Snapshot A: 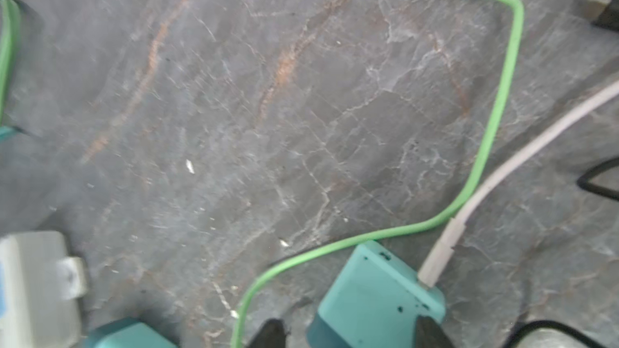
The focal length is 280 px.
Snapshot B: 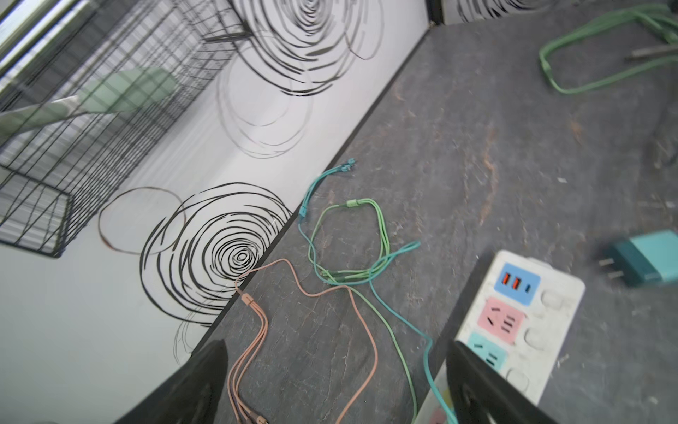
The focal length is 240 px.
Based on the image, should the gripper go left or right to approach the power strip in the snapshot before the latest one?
left
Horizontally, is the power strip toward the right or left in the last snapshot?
right
